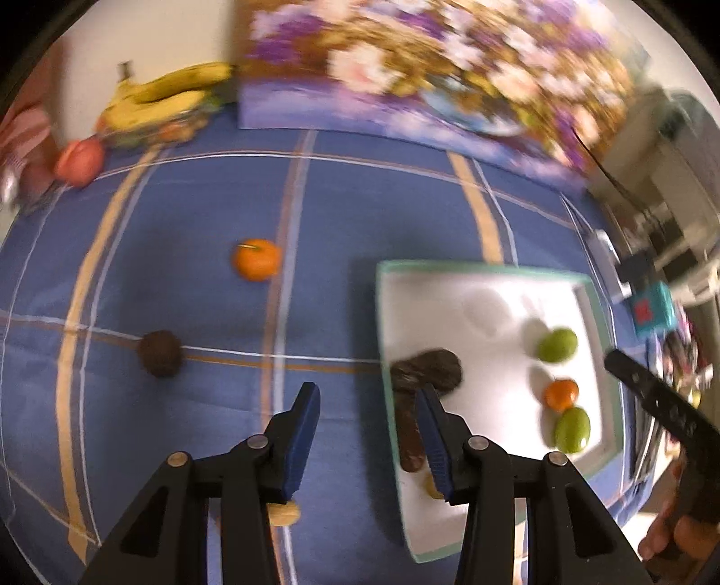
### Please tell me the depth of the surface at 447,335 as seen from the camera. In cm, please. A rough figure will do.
Approximately 23 centimetres.

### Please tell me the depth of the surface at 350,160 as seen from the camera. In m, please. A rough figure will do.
Approximately 0.28 metres.

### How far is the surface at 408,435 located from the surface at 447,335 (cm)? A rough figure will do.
Approximately 10 centimetres.

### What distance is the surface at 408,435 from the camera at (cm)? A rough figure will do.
Approximately 17 centimetres.

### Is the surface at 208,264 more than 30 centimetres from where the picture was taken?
No.

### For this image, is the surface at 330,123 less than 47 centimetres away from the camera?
Yes.

